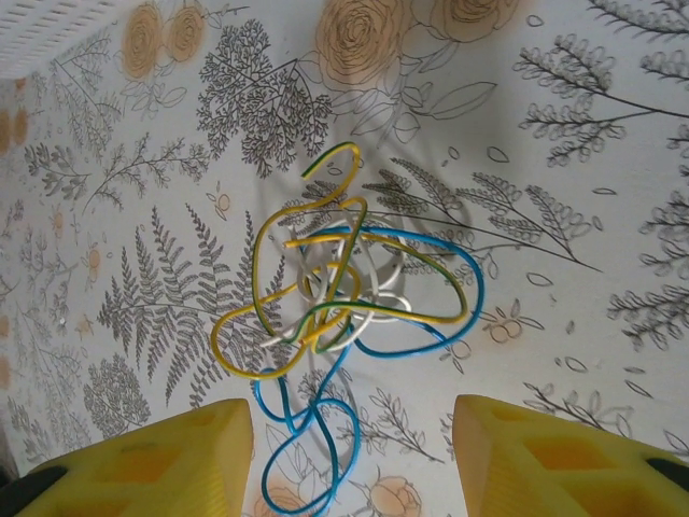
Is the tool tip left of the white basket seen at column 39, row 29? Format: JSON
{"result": false}
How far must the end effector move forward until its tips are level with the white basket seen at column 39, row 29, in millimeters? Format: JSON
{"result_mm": 185}
